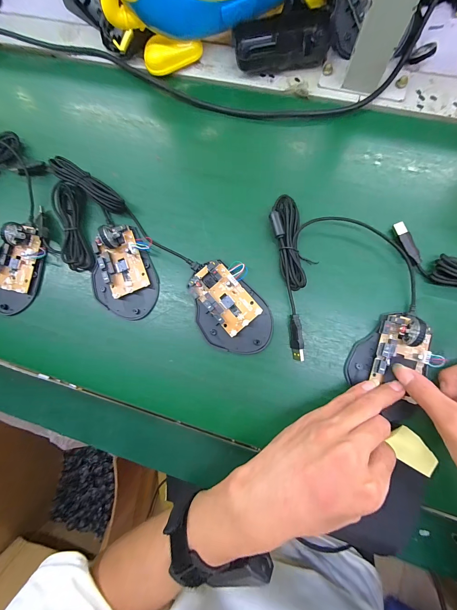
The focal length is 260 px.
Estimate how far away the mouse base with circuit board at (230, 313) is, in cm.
28.1
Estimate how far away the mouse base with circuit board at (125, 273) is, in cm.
29.0
